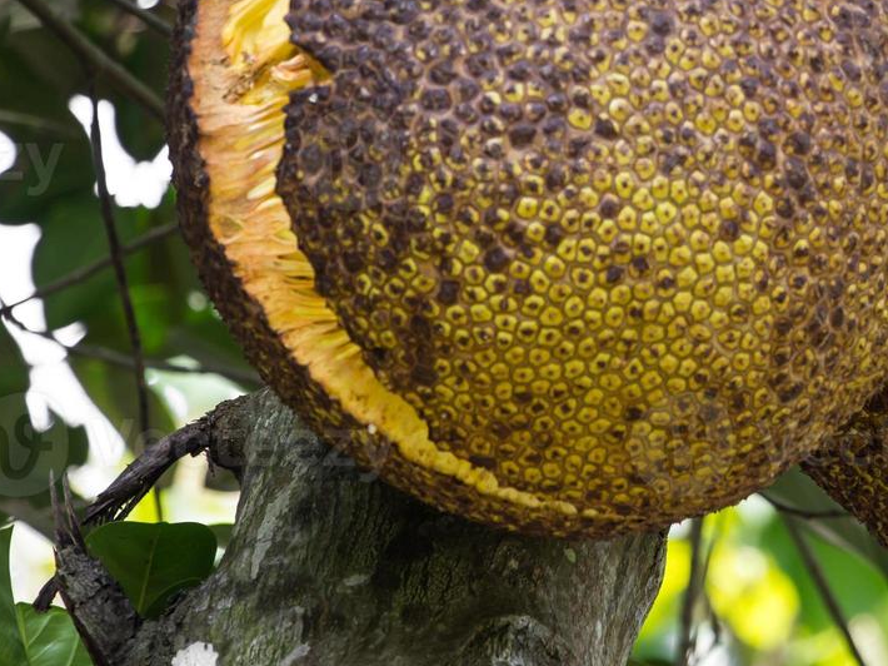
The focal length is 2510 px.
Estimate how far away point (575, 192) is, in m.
0.677
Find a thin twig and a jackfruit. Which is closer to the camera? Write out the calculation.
Thin twig: pixel (121, 282), depth ≈ 115.8 cm
Jackfruit: pixel (573, 122), depth ≈ 67.8 cm
Comparison: 67.8 < 115.8
Closer: jackfruit
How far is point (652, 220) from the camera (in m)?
0.681
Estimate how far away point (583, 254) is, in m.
0.679
